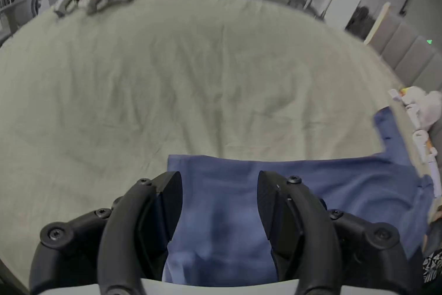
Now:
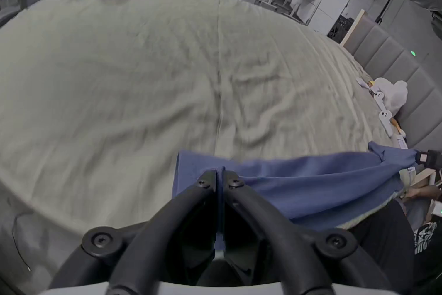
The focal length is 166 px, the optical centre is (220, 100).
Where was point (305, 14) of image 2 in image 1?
[320, 4]
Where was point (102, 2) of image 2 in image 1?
[81, 21]
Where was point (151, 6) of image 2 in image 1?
[136, 22]
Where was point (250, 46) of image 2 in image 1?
[272, 74]
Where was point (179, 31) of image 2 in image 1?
[167, 64]
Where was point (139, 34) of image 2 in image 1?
[109, 79]
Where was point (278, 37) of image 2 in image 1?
[305, 49]
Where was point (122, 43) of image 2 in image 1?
[86, 99]
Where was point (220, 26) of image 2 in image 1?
[228, 44]
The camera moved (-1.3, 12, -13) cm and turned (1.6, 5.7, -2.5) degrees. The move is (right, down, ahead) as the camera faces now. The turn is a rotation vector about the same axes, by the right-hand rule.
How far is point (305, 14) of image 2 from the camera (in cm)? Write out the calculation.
In image 1: (320, 4)
Lens distortion: too large to triangulate
Depth ≈ 321.8 cm
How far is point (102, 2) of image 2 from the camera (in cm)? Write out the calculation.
In image 1: (81, 21)
Lens distortion: too large to triangulate
Depth ≈ 44.5 cm
